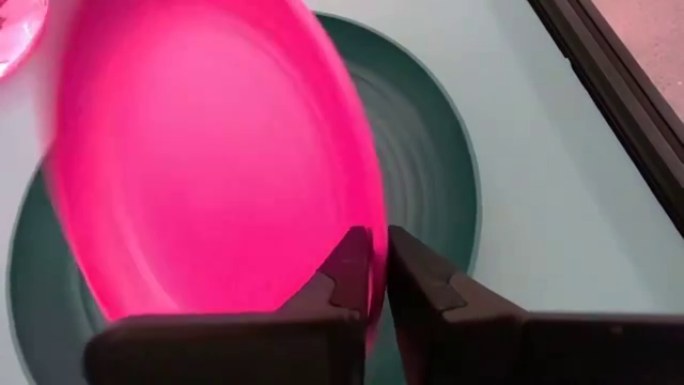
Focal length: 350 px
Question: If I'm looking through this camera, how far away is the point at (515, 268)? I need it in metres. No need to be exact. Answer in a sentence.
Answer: The image puts the point at (515, 268) at a depth of 0.18 metres.

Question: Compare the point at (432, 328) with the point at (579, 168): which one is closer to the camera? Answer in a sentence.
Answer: Between the point at (432, 328) and the point at (579, 168), the lens is nearest to the point at (432, 328).

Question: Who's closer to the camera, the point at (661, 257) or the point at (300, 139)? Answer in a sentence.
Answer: Looking at the point at (661, 257) and the point at (300, 139), what sits nearer the lens is the point at (300, 139).

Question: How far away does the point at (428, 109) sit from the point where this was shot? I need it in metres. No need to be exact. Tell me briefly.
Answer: The scene depth at the point at (428, 109) is 0.19 metres.

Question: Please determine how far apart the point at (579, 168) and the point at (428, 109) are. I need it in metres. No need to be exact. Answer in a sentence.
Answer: The direct distance between the point at (579, 168) and the point at (428, 109) works out to 0.10 metres.

